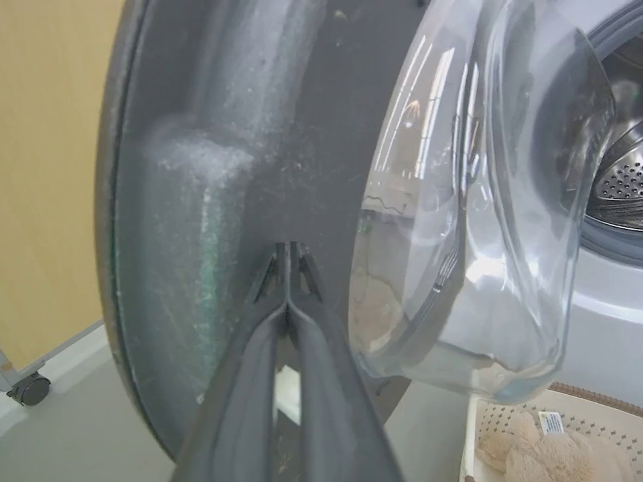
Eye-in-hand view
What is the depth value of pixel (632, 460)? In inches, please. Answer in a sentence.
The distance between the camera and pixel (632, 460) comes out to 17.6 inches.
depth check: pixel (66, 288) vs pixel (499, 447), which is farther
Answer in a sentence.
For pixel (66, 288) versus pixel (499, 447), the deeper object is pixel (66, 288).
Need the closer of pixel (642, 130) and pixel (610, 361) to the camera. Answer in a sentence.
Of pixel (642, 130) and pixel (610, 361), the shallower in depth is pixel (642, 130).
